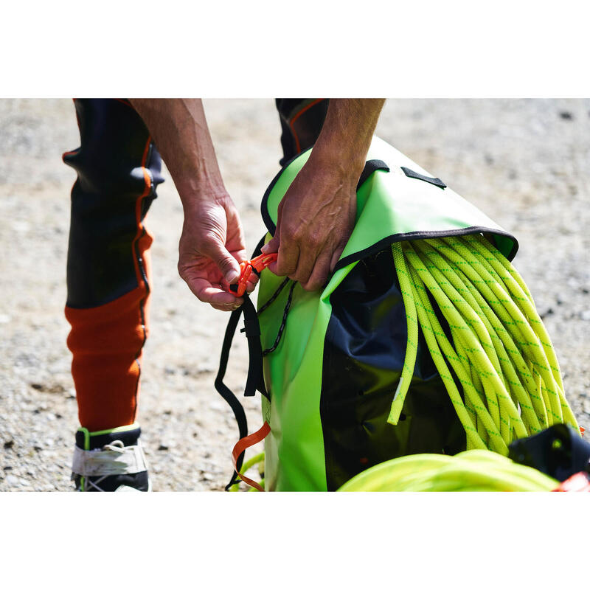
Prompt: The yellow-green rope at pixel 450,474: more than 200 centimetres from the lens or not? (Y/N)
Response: N

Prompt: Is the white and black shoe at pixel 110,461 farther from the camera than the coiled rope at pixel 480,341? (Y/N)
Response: Y

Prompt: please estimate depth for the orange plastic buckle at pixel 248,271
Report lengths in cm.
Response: From where the picture was taken, the orange plastic buckle at pixel 248,271 is about 112.2 centimetres away.

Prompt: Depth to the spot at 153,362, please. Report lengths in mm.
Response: The distance from the camera to the spot at 153,362 is 1753 millimetres.

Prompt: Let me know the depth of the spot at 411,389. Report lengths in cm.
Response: The depth of the spot at 411,389 is 100.4 centimetres.

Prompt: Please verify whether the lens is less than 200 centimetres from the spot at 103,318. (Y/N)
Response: Y

